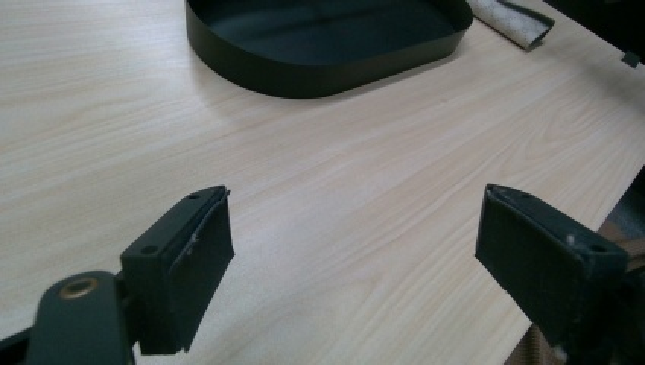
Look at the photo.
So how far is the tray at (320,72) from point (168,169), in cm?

11.6 cm

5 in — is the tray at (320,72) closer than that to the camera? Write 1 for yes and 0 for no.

0

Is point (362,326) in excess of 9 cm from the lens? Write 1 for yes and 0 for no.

1

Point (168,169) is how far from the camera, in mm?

182 mm

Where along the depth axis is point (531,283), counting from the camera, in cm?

7.7 cm

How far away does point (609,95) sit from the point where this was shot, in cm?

37.7 cm

